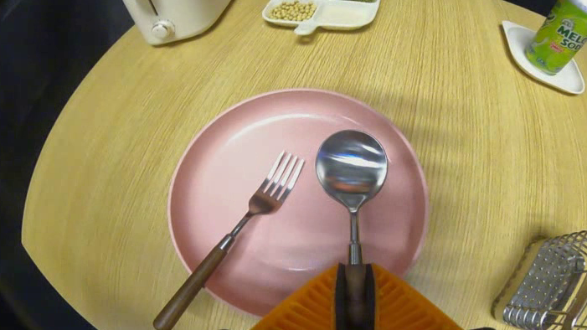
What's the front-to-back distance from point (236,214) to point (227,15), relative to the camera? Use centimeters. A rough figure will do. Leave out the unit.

15

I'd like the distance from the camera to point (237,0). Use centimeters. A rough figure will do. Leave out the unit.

39

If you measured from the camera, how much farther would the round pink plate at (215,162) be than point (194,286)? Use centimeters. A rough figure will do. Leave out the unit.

8

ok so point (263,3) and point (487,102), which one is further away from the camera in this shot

point (263,3)

